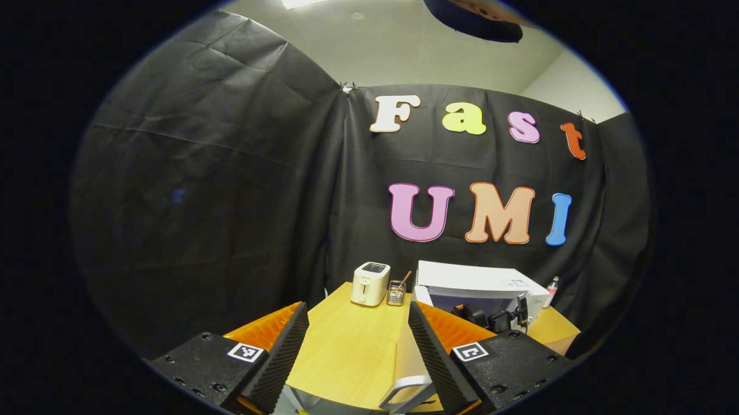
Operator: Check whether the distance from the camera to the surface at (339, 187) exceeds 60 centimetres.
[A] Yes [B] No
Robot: [A]
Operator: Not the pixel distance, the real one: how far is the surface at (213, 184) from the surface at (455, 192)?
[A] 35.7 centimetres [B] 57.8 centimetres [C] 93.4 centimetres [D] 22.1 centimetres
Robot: [C]
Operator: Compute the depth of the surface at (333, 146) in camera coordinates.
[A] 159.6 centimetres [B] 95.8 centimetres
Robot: [B]
